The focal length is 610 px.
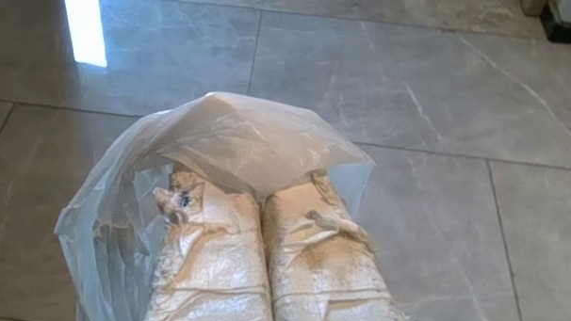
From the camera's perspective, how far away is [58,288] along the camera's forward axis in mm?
809

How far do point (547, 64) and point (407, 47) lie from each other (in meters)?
0.272

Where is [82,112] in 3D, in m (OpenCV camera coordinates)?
(-0.364, -0.086, 1.045)

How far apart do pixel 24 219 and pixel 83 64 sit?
1.240ft

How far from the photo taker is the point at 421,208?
989 millimetres

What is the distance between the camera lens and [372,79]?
1.193 meters

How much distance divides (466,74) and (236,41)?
45.0 cm

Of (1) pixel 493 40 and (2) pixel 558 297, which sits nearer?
(2) pixel 558 297

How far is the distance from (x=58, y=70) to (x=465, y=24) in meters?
0.852

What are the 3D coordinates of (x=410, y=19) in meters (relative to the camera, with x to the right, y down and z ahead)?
(0.258, -0.301, 1.348)

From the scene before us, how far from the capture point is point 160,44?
120.0 cm

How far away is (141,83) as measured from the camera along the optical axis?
3.652 feet

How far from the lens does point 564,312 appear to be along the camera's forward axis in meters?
0.894

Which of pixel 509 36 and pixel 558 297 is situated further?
pixel 509 36

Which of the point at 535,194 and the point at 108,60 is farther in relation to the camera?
the point at 108,60

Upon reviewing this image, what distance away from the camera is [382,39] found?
1.283 meters

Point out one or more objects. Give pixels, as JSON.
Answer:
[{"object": "trash bag", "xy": [241, 138]}]

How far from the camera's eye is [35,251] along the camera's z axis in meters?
0.841
